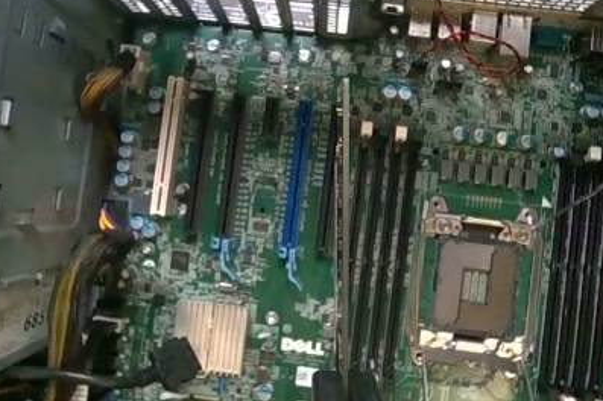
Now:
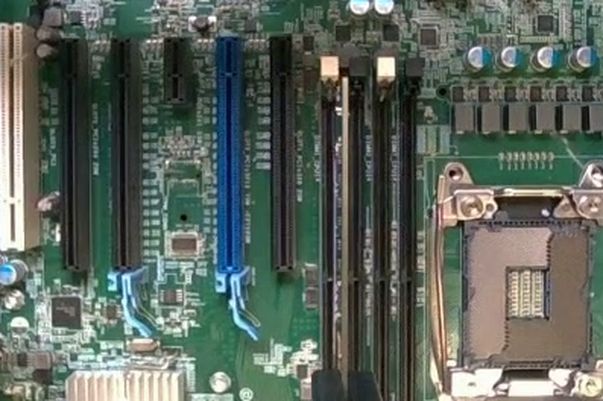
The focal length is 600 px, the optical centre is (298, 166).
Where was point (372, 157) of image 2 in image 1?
[386, 187]
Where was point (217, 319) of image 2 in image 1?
[275, 277]
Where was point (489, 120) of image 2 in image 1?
[463, 173]
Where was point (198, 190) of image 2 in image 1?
[274, 194]
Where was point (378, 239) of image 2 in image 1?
[384, 239]
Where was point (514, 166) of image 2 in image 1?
[475, 204]
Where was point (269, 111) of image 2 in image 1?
[326, 150]
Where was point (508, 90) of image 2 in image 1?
[477, 155]
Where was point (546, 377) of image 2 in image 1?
[481, 342]
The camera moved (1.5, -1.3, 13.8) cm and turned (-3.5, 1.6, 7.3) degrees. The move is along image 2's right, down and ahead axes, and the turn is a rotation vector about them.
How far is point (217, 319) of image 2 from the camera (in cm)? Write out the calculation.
In image 1: (275, 277)
Lens distortion: small
Corrected for the turn = (275, 277) rotated by (3.5, -1.6, -7.3) degrees = (270, 243)
Disparity in y = 243 - 319 = -76 px
Pixels from centre = 243 - 166 = 77 px
Depth = (focal length * move down - pixels from centre * move ahead) / disparity = (600 * (-1.3) - 77 * 13.8) / (-76) = (-780 - 1062.6) / (-76) = -1842.6 / (-76) = 24.2 cm
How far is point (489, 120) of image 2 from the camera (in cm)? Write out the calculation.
In image 1: (463, 173)
Lens distortion: small
Corrected for the turn = (463, 173) rotated by (3.5, -1.6, -7.3) degrees = (443, 117)
Disparity in x = 443 - 489 = -46 px
Pixels from centre = 443 - 298 = 145 px
Depth = (focal length * move right - pixels from centre * move ahead) / disparity = (600 * 1.5 - 145 * 13.8) / (-46) = (900 - 2001) / (-46) = -1101 / (-46) = 23.9 cm
